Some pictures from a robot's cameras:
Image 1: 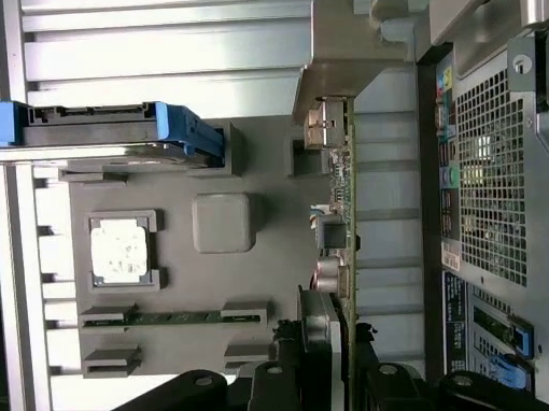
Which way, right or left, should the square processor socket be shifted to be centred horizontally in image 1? Right
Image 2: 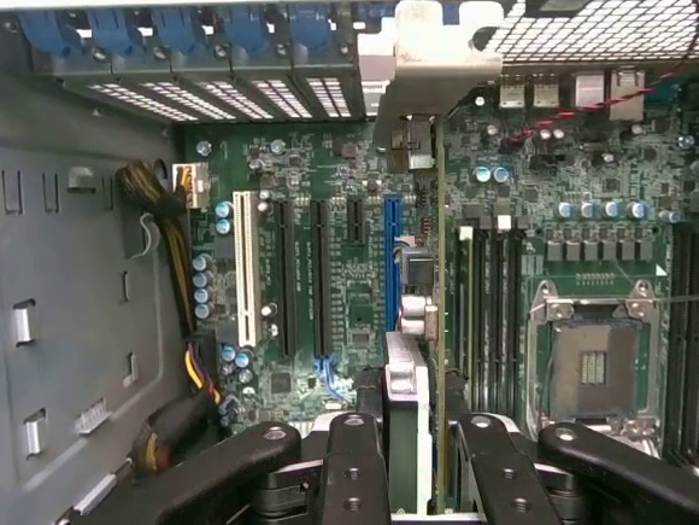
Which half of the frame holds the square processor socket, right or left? Right
